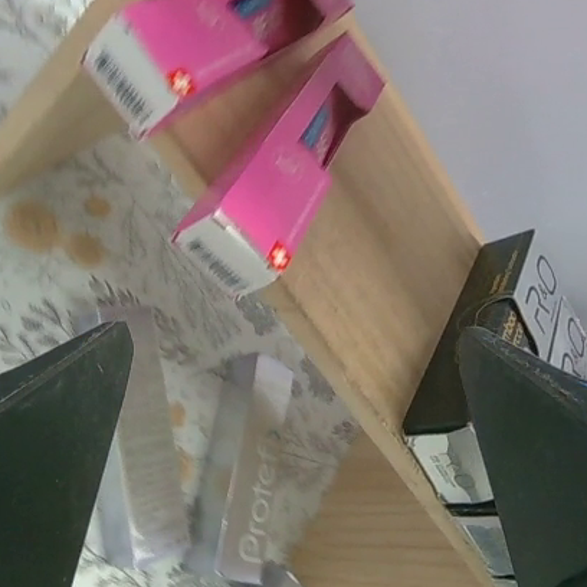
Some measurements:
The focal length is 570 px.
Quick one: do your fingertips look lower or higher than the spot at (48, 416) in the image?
higher
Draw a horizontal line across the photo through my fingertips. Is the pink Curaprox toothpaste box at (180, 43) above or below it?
above
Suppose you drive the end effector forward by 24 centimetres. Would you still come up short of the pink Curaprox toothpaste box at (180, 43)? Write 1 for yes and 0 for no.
0
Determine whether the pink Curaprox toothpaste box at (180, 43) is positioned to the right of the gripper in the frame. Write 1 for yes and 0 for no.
0
